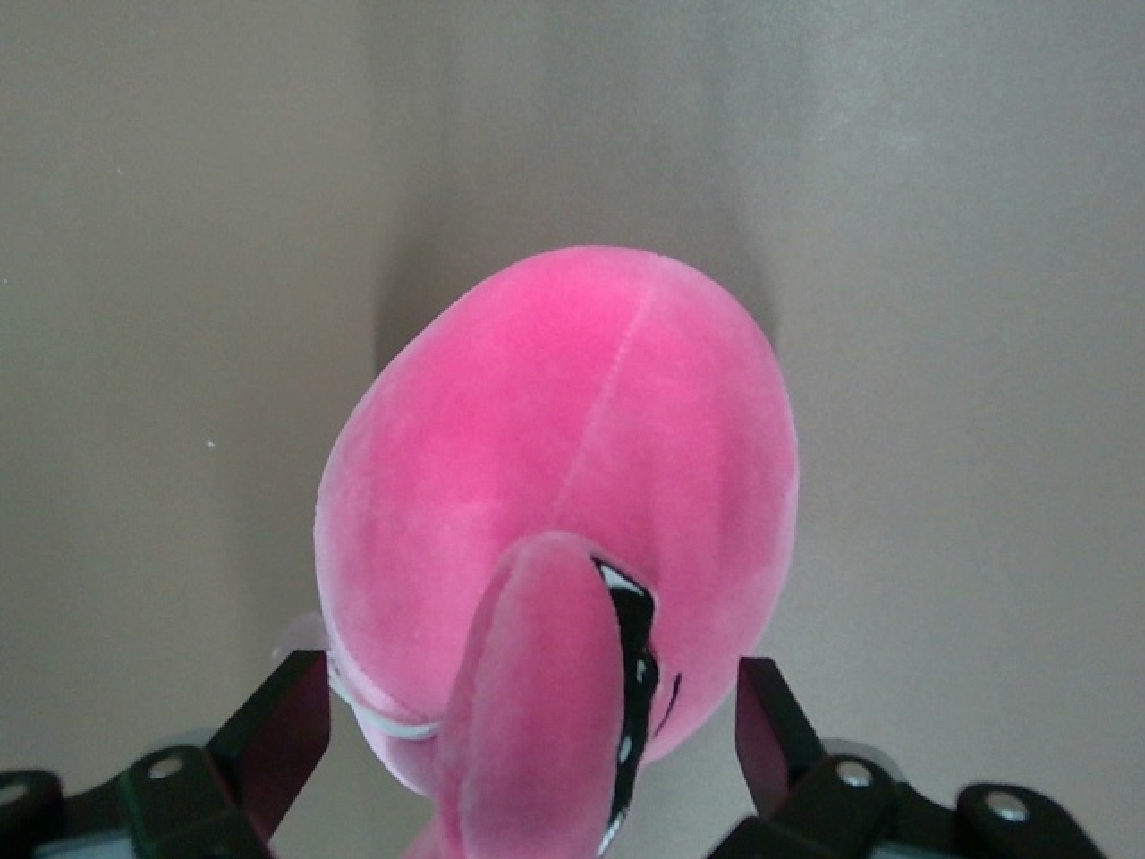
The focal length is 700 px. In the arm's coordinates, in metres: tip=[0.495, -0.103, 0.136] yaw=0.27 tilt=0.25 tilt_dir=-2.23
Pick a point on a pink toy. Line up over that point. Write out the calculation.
Pink toy: at (641, 510)
Going straight down, the gripper lands at: (619, 504)
Offset right in the picture ~ 0.024 m
Offset up in the picture ~ 0.044 m
Picture right, in the arm's axes = (cos(yaw), sin(yaw)) = (cos(0.27), sin(0.27)) = (0.964, 0.267)
Picture up, in the arm's axes = (-sin(yaw), cos(yaw)) = (-0.267, 0.964)
Move = offset right * picture right + offset up * picture up = 0.024 * (0.964, 0.267) + 0.044 * (-0.267, 0.964) = (0.011, 0.049) m
Goal = tip + move = (0.495, -0.103) + (0.011, 0.049) = (0.506, -0.054) m
Distance to move = sqrt(0.011**2 + 0.049**2) = 0.050 m
Lined up before moving (within 0.02 m)? 0.050 >= 0.02, so no
